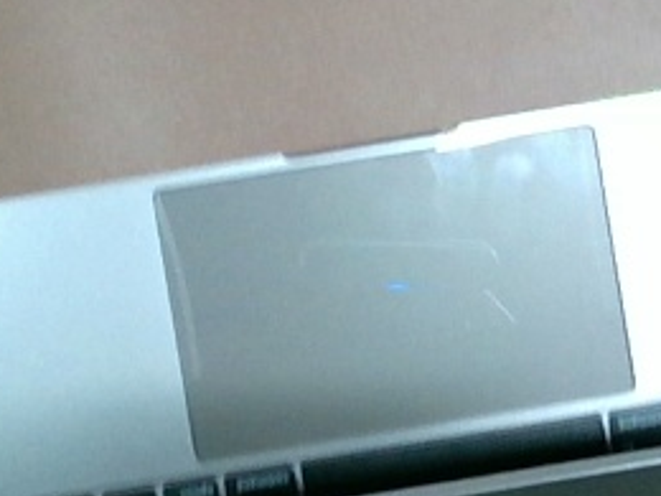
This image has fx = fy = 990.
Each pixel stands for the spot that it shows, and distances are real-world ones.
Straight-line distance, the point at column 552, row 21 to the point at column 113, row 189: 145 millimetres.
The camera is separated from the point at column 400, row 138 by 303 millimetres.
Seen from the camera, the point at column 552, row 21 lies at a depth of 302 millimetres.
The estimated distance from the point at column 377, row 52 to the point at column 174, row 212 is 79 millimetres.
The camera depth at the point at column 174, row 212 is 307 millimetres.
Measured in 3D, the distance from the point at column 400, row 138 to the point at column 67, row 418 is 133 millimetres.
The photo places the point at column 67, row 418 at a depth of 306 millimetres.
